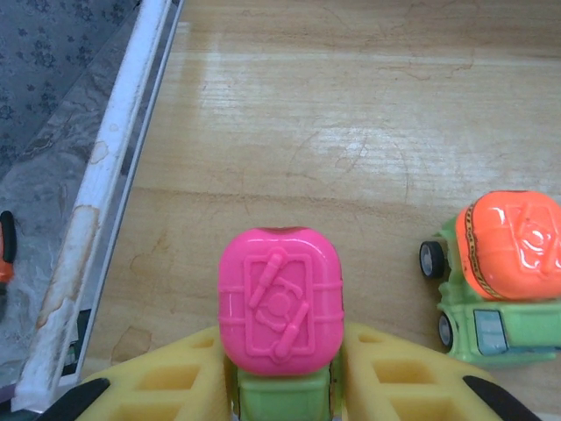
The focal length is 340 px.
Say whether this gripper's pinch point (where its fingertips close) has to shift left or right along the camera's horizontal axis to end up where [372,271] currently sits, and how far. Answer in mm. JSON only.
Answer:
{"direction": "right", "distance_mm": 32}

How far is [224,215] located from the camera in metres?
0.134

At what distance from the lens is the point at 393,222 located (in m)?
0.128

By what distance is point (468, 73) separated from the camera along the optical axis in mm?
147

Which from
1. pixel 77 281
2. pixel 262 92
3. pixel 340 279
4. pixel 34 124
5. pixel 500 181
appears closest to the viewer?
pixel 340 279

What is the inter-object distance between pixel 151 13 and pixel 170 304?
118mm

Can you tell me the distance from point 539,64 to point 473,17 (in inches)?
1.43

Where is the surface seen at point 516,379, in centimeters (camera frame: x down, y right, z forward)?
(5.4, 7.5, 10.8)

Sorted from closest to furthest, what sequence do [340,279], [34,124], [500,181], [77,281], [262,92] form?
1. [340,279]
2. [77,281]
3. [500,181]
4. [262,92]
5. [34,124]

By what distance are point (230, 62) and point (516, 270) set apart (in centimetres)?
13.9

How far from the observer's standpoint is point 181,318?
0.123m

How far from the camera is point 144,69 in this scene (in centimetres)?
13.2

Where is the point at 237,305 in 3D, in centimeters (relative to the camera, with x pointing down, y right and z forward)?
(1.8, -0.8, 6.6)

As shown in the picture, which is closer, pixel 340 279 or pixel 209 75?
pixel 340 279

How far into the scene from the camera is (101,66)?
60.8 centimetres

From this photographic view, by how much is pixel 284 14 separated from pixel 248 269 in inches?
5.80

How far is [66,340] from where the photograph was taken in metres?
0.101

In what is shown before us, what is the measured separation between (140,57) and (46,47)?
2.018 ft

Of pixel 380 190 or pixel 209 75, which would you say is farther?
pixel 209 75

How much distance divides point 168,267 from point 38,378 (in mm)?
50

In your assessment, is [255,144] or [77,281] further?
[255,144]

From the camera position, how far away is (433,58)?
151 millimetres

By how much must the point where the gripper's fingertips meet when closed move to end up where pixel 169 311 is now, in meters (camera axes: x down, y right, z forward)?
(0.001, -0.042, 0.030)

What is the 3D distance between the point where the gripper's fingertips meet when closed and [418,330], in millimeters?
50

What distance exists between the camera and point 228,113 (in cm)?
15.0

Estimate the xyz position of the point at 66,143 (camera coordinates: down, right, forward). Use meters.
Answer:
(-0.111, -0.354, 0.557)

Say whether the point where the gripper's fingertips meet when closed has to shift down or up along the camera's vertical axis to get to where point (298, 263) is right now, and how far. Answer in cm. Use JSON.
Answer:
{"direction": "up", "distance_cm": 2.5}
